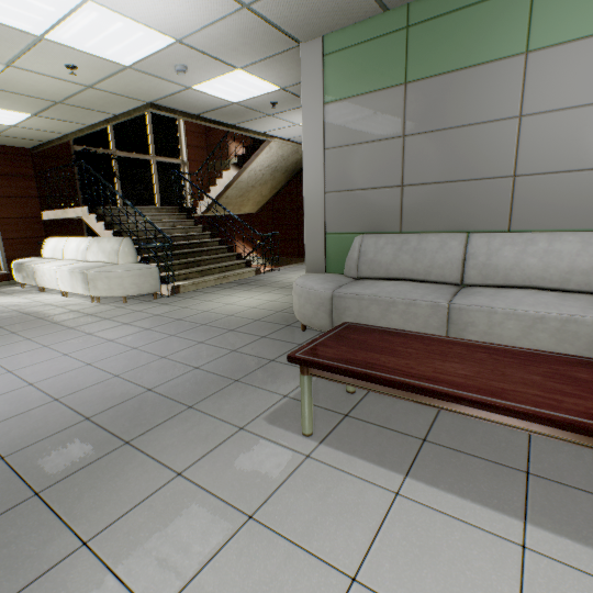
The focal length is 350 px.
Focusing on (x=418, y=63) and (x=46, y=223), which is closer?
(x=418, y=63)

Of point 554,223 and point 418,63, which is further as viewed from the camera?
point 418,63

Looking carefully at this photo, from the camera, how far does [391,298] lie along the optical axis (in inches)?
128

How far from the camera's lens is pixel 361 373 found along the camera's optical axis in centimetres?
182

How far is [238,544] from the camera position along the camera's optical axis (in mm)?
1453

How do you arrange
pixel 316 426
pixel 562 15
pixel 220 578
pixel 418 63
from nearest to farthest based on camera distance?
pixel 220 578 → pixel 316 426 → pixel 562 15 → pixel 418 63

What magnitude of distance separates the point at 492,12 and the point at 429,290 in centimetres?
246

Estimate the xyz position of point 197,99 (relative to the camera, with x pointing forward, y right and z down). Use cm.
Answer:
(569, -165, -324)

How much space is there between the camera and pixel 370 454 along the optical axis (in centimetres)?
201

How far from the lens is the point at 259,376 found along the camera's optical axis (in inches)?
119

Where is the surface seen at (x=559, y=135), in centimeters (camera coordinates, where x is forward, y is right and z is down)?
(310, 220, -135)

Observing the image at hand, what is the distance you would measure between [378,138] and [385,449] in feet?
10.5

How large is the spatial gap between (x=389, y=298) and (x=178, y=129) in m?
11.8

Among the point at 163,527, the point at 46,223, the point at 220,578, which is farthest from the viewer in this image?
the point at 46,223

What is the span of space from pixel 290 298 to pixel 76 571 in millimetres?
4795

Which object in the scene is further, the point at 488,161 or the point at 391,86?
the point at 391,86

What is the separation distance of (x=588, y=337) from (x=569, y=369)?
3.15 ft

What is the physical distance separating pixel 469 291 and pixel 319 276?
1.58m

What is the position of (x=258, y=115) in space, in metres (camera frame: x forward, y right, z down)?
(6.81, -0.76, -3.52)

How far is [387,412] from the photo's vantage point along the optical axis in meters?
2.44

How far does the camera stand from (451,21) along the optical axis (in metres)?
3.33

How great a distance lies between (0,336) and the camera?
13.9ft

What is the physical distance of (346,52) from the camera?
3882 mm
